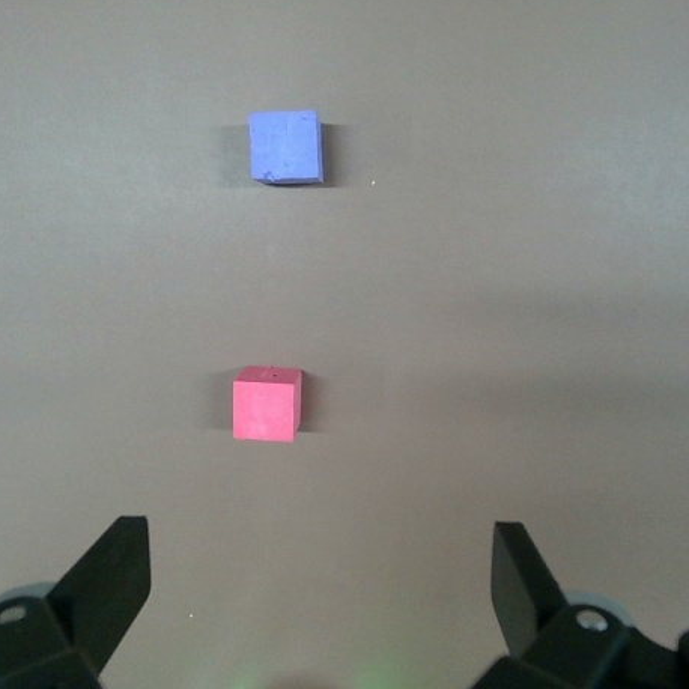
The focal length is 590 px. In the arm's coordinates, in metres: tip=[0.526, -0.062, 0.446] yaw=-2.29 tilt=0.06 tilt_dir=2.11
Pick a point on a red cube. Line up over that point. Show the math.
Red cube: pixel (270, 403)
Going straight down, the gripper lands at: (356, 332)
Offset right in the image ≈ -0.083 m
Offset up in the image ≈ -0.061 m
Image right, in the arm's axes = (cos(yaw), sin(yaw)) = (cos(-2.29), sin(-2.29)) = (-0.659, -0.752)
Image up, in the arm's axes = (-sin(yaw), cos(yaw)) = (0.752, -0.659)
Move = offset right × image right + offset up × image up = -0.083 × (-0.659, -0.752) + (-0.061) × (0.752, -0.659) = (0.009, 0.103) m
Goal = tip + move = (0.526, -0.062) + (0.009, 0.103) = (0.535, 0.041) m
Distance to move = √(0.009² + 0.103²) = 0.103 m
Already lined up (within 0.02 m)? 0.103 ≥ 0.02, so no
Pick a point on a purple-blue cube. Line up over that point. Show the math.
Purple-blue cube: pixel (285, 149)
Going straight down, the gripper lands at: (356, 332)
Offset right in the image ≈ -0.060 m
Offset up in the image ≈ 0.178 m
Image right, in the arm's axes = (cos(yaw), sin(yaw)) = (cos(-2.29), sin(-2.29)) = (-0.659, -0.752)
Image up, in the arm's axes = (-sin(yaw), cos(yaw)) = (0.752, -0.659)
Move = offset right × image right + offset up × image up = -0.060 × (-0.659, -0.752) + 0.178 × (0.752, -0.659) = (0.173, -0.072) m
Goal = tip + move = (0.526, -0.062) + (0.173, -0.072) = (0.699, -0.134) m
Distance to move = √(0.173² + (-0.072)²) = 0.187 m
Already lined up (within 0.02 m)? 0.187 ≥ 0.02, so no
